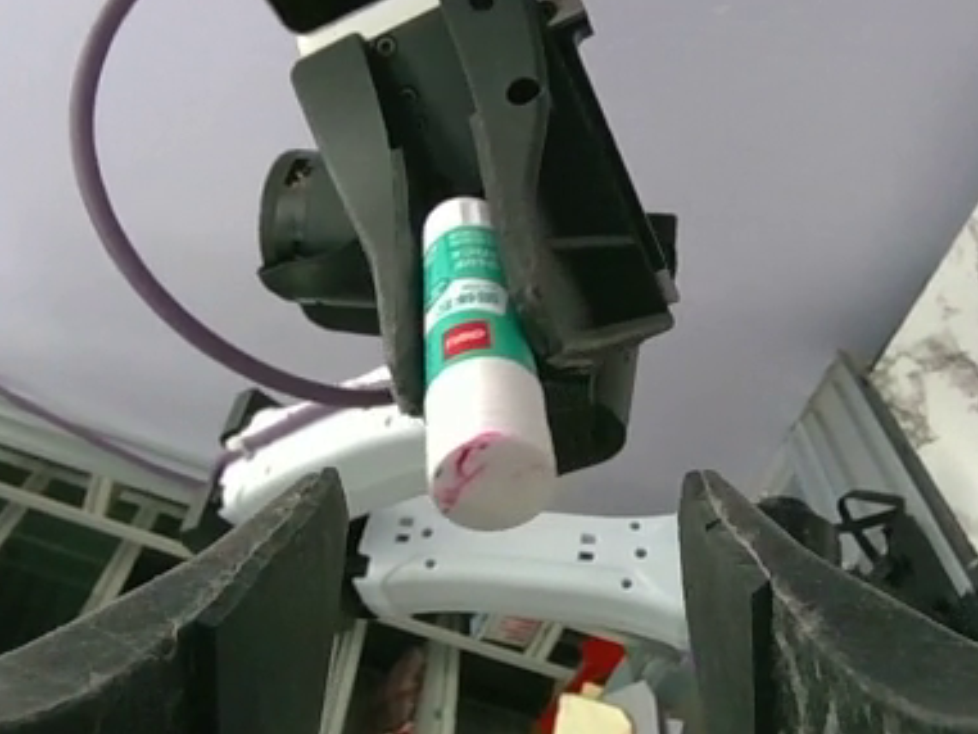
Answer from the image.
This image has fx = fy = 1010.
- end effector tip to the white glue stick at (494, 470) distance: 4 mm
